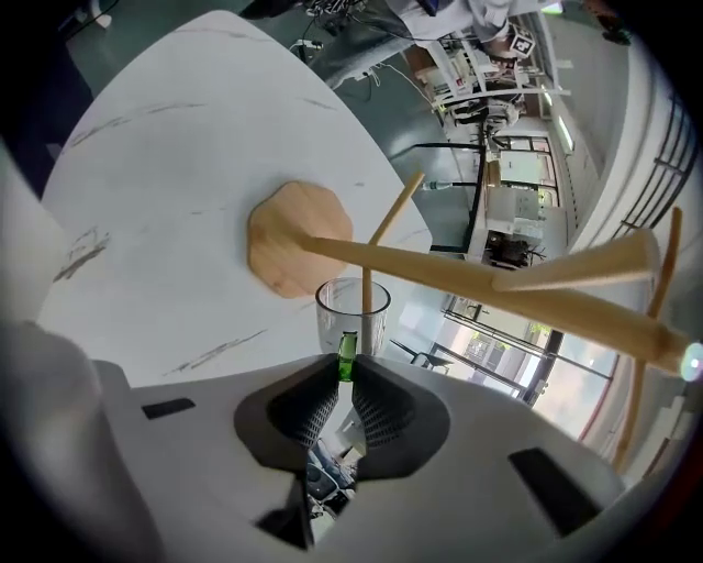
Question: Is the gap between the camera and point 334,304 smaller than 80 mm?
Answer: no

Question: the depth at point 207,253 in millimeters? Roughly is fine. Leave out the unit.
Answer: 157

Question: How far back from the lens is the wooden mug tree near 439,275 in millimeters? Roughly is fine. Leave out the unit.
Answer: 91

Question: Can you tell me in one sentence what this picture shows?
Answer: A wide, fisheye view from a gripper shows its dark jaws near a clear glass and a wooden stand with pegs on a white marbled table.

Question: Distance of the wooden mug tree near 439,275 relative to point 201,212 in millimeters? Roughly is fine. Leave out the unit.
Answer: 232

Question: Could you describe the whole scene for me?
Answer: A gripper with dark, textured fingers reaches over a white table with grey marbling, with a small green object at its fingertips. A clear glass and a wooden stand with an octagonal base and several pegs are on the table. Behind them is a cluttered indoor room with large windows, and part of a person is visible near the top.

